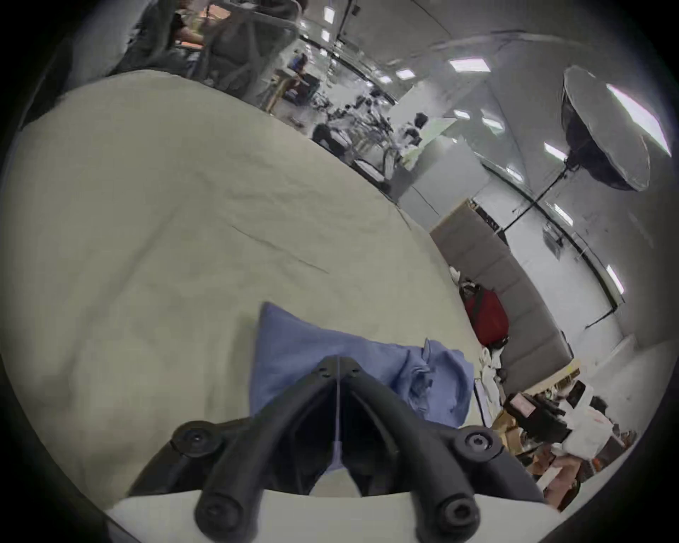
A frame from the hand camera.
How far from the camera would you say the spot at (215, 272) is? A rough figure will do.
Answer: The distance between the camera and the spot at (215, 272) comes out to 17 centimeters.
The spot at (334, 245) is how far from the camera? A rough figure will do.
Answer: The spot at (334, 245) has a depth from the camera of 35 centimeters.
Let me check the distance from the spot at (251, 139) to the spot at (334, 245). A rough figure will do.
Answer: From the spot at (251, 139) to the spot at (334, 245) it is 37 centimeters.
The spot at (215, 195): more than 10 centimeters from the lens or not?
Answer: Yep
